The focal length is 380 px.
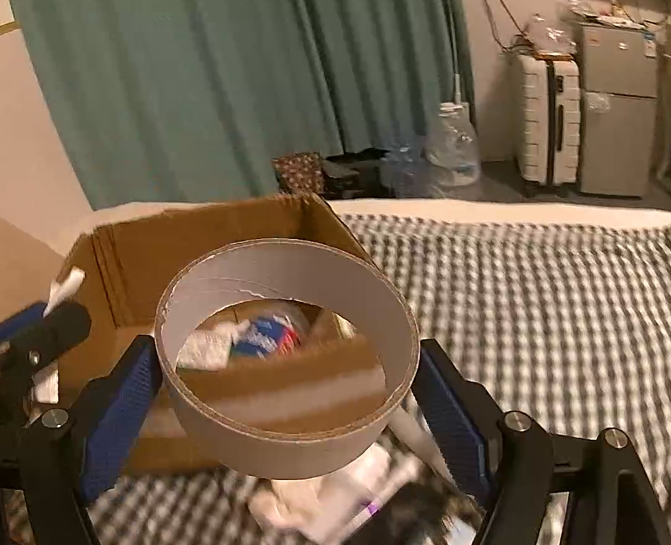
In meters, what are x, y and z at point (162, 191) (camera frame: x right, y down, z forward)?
(-0.558, -0.259, 1.124)

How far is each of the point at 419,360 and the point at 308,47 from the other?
2172 millimetres

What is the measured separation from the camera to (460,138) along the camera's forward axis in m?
1.456

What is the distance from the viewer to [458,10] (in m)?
1.502

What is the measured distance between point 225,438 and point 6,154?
2.847 ft

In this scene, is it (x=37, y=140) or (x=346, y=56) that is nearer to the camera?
(x=37, y=140)

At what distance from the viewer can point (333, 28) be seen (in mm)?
1784

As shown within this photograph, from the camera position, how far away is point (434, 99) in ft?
6.199

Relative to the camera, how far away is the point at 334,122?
84.38 inches

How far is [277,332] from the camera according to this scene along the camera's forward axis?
0.362 metres

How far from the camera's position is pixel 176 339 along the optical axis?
0.358 ft

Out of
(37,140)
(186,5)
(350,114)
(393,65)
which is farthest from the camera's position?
(350,114)

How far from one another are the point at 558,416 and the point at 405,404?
0.494ft

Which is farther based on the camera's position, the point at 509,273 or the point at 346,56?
the point at 346,56

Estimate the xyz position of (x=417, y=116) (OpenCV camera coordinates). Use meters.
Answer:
(0.483, -0.861, 1.993)

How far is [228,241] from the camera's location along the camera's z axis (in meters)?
0.418

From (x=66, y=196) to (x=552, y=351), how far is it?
100.0cm

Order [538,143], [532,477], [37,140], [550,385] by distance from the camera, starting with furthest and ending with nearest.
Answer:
[538,143]
[37,140]
[550,385]
[532,477]

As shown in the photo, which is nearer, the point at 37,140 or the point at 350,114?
the point at 37,140

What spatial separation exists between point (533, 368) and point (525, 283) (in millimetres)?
118

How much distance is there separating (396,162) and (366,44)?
2.454 feet

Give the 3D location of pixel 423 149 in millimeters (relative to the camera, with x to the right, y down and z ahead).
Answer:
(414, -552, 1658)

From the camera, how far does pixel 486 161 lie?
1.917 meters
